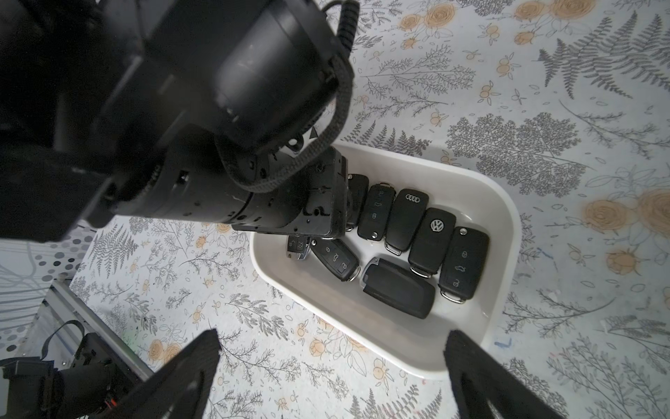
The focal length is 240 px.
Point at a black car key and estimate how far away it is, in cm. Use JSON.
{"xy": [468, 246], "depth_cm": 23.1}
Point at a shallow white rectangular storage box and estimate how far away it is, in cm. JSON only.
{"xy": [408, 339], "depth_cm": 23.0}
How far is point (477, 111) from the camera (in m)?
0.28
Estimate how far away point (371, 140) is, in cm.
32.7
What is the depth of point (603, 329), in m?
0.19
